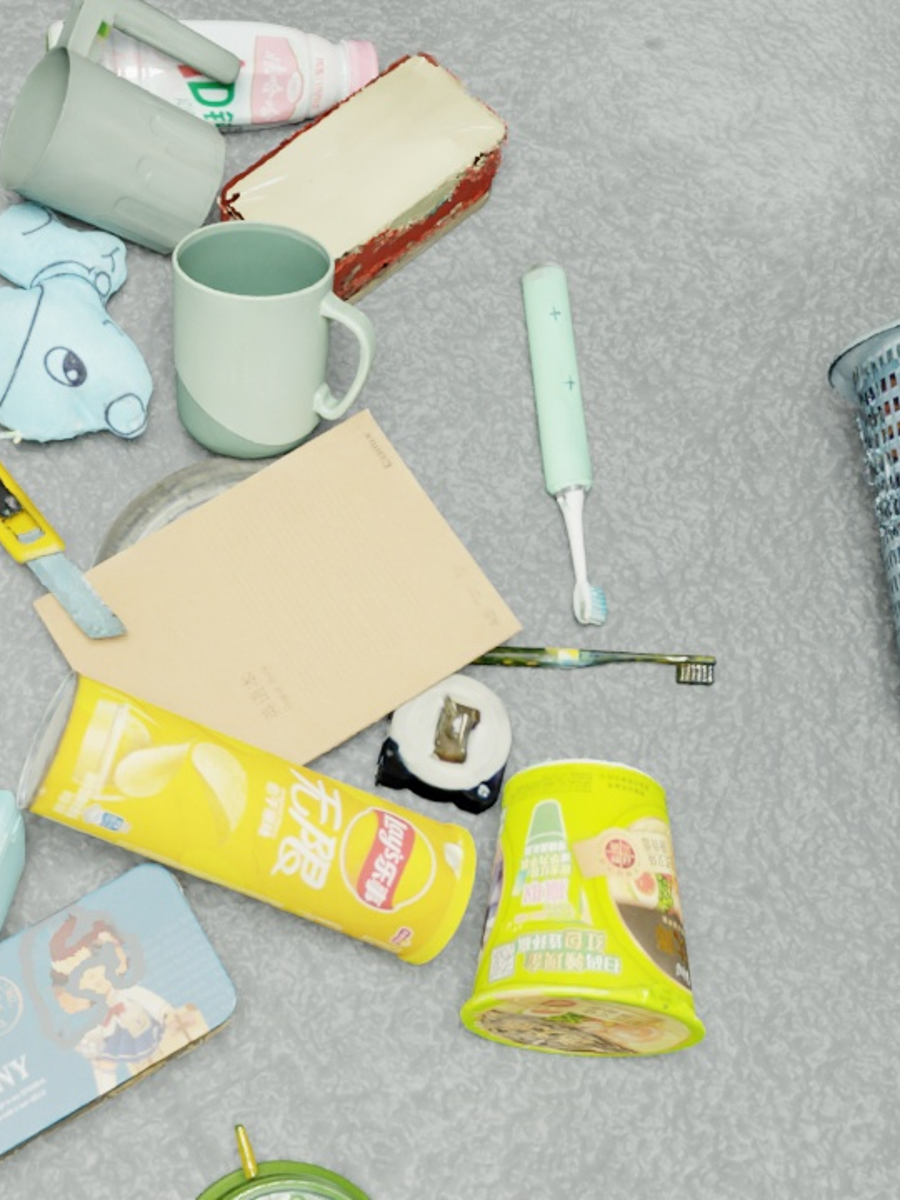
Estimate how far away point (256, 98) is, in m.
0.886
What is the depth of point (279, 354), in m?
0.777
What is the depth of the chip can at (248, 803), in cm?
72.9
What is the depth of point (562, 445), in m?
0.856
